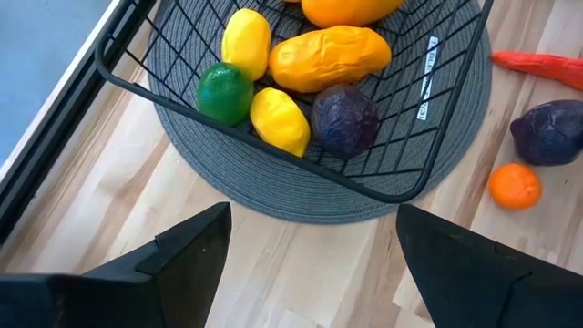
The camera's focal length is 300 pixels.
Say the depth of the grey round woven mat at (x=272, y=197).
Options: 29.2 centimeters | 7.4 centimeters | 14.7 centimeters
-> 29.2 centimeters
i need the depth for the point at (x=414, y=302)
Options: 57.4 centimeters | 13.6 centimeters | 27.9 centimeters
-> 27.9 centimeters
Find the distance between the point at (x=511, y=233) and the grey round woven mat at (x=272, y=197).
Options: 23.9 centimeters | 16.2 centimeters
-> 23.9 centimeters
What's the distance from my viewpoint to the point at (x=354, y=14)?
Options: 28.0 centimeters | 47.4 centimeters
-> 28.0 centimeters
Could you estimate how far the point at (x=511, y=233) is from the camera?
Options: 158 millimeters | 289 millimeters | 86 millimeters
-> 289 millimeters
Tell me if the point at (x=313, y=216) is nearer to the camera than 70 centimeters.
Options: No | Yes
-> Yes
